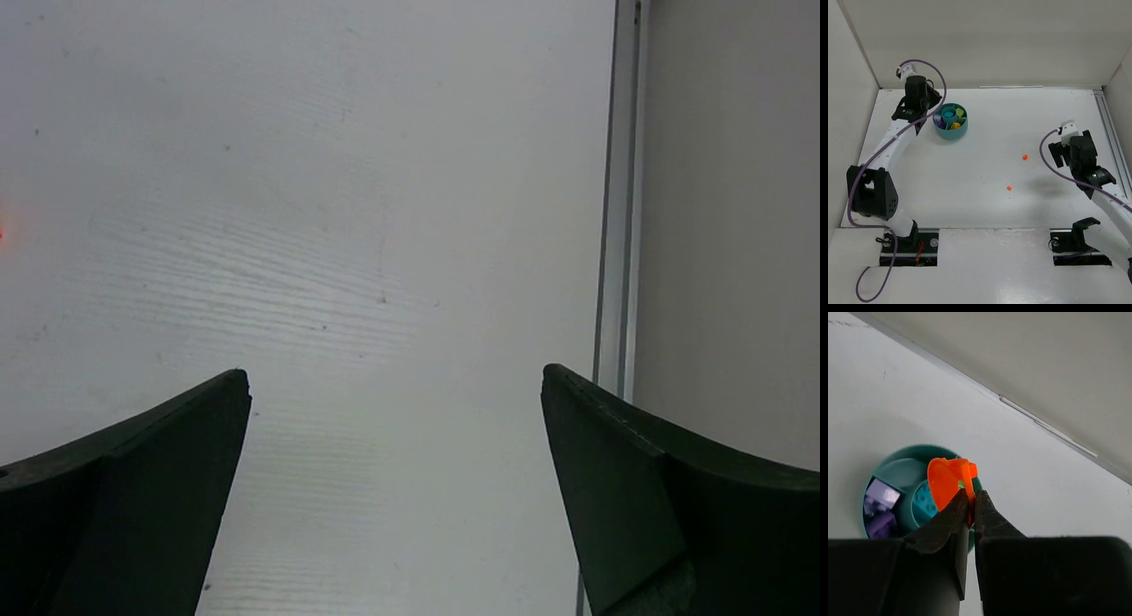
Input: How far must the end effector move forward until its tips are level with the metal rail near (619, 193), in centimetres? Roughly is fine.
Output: 27 centimeters
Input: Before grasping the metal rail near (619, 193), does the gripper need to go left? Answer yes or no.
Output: no
